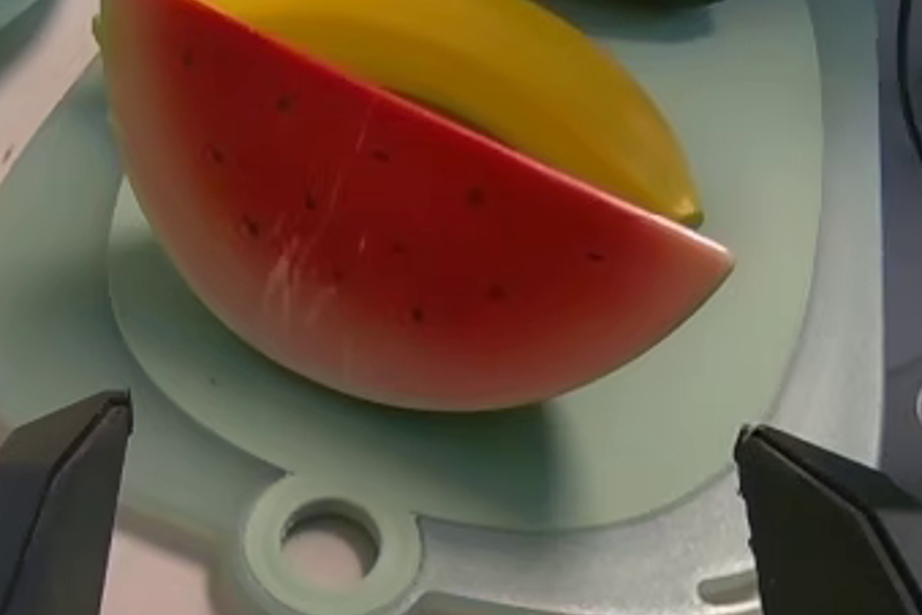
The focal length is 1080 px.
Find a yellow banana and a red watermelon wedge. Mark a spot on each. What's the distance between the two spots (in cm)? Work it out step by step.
Yellow banana: pixel (420, 31), depth ≈ 28.0 cm
Red watermelon wedge: pixel (390, 251), depth ≈ 19.1 cm
Difference across the image ≈ 7.0 cm
Depth difference = 28.0 - 19.1 = 8.9 cm
Distance = √(difference across the image² + depth difference²) = √(7.0² + 8.9²) = 11.3 cm
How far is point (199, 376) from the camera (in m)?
0.21
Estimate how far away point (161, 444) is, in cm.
20.5
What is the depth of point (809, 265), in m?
0.25
